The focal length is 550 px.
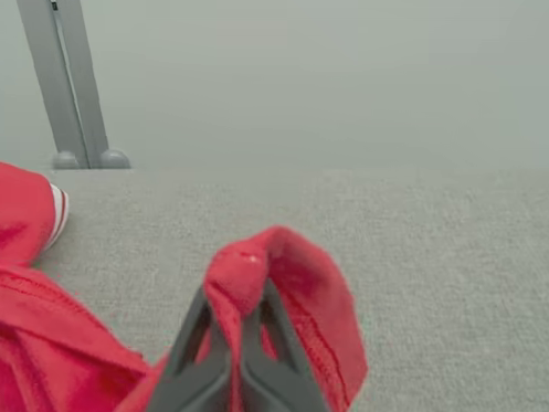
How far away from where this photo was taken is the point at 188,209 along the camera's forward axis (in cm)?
35.1

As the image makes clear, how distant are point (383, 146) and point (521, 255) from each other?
17.46 inches

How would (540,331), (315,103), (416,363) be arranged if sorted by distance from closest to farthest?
(416,363) < (540,331) < (315,103)

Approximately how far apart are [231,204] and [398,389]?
171 mm

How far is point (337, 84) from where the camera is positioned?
697 mm

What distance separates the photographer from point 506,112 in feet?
2.37

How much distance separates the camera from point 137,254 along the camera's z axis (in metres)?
0.30

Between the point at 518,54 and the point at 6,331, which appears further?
the point at 518,54

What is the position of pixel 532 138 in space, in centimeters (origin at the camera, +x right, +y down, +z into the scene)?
(32.8, -8.4, 74.0)

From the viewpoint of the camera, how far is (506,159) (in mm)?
753

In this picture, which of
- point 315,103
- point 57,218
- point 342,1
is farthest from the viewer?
point 315,103

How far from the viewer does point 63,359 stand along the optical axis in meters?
0.16

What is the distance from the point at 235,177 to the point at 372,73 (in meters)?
0.36

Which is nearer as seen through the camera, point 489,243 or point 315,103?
point 489,243

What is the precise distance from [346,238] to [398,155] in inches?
17.76

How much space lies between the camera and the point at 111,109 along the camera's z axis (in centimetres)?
70.8

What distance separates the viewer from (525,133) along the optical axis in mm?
737

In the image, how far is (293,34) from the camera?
0.67 m

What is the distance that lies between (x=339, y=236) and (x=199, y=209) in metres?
0.09

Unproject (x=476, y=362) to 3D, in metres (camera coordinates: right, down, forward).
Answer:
(0.087, 0.068, 0.240)

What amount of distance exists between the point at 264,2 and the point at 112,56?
7.72 inches

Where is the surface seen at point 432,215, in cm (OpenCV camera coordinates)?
(9.6, 0.7, 34.5)
